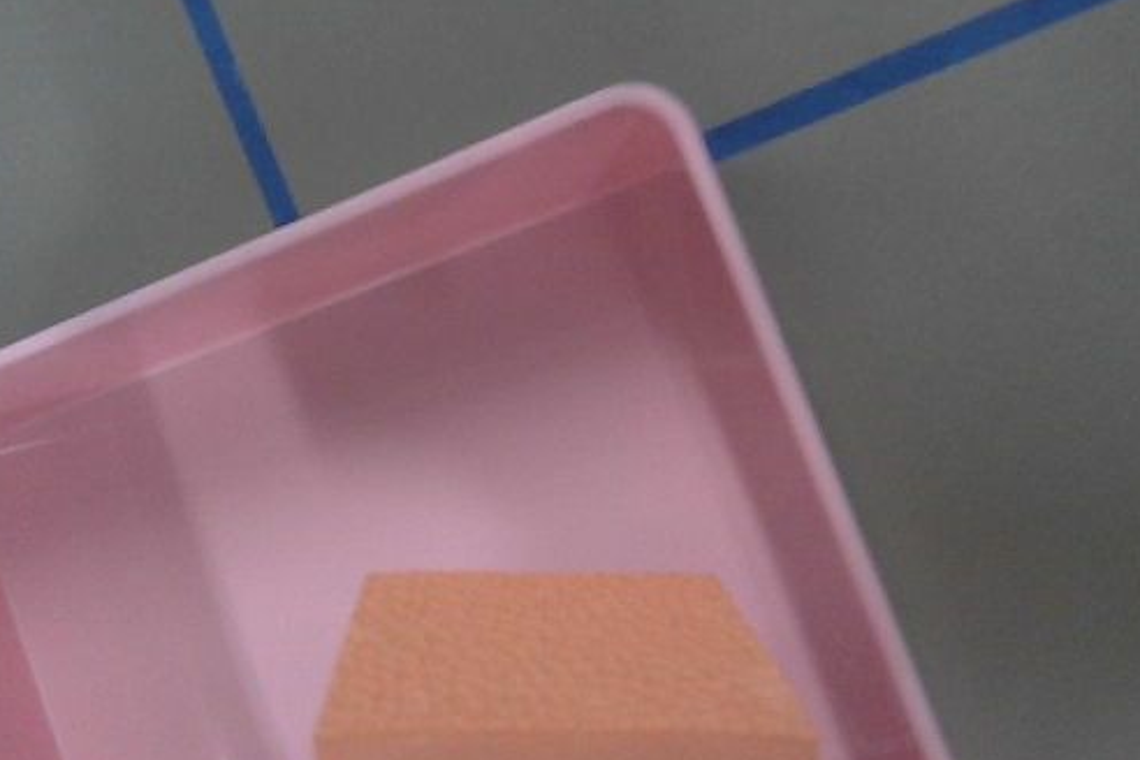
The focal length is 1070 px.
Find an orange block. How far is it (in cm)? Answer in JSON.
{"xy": [564, 724], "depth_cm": 10.7}
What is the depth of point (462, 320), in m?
0.349
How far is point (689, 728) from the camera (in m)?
0.104
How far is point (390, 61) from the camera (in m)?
0.353
